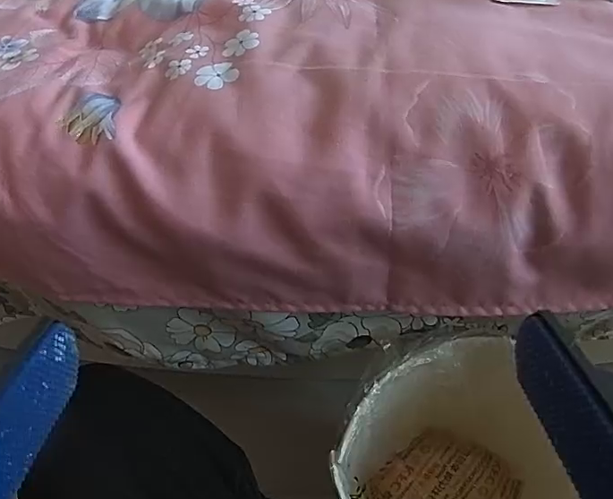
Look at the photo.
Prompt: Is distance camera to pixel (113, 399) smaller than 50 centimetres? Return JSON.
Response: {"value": true}

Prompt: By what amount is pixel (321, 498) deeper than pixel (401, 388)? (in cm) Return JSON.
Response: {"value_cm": 20.0}

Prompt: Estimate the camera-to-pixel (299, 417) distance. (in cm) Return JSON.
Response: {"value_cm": 80.0}

